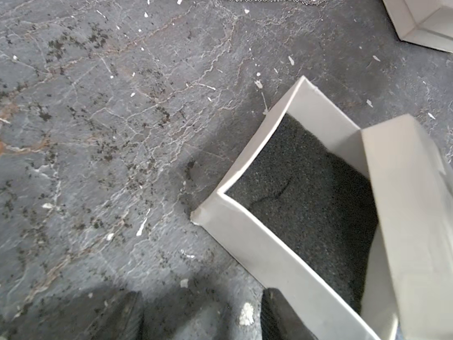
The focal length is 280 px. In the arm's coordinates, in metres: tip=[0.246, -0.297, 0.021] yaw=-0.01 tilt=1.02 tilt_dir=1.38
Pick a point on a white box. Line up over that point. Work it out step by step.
White box: pixel (446, 11)
Spot straight below the gripper: (195, 311)
Offset right in the image ~ 0.188 m
Offset up in the image ~ 0.192 m
Image right, in the arm's axes = (cos(yaw), sin(yaw)) = (cos(-0.01), sin(-0.01)) = (1.000, -0.010)
Image up, in the arm's axes = (-sin(yaw), cos(yaw)) = (0.010, 1.000)
Move = offset right * image right + offset up * image up = 0.188 * (1.000, -0.010) + 0.192 * (0.010, 1.000) = (0.190, 0.190) m
Goal = tip + move = (0.246, -0.297) + (0.190, 0.190) = (0.436, -0.107) m
Distance to move = sqrt(0.190**2 + 0.190**2) = 0.269 m
Lined up before the move (within 0.02 m)? 0.269 >= 0.02, so no
